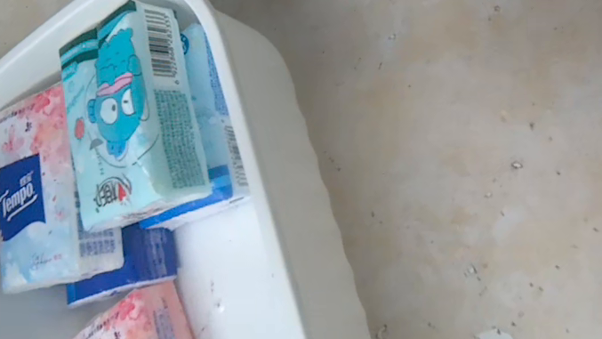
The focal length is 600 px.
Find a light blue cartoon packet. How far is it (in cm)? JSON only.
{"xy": [139, 157], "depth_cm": 22.0}
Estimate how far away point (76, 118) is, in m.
0.240
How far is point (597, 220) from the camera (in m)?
0.204
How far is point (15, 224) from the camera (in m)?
0.252
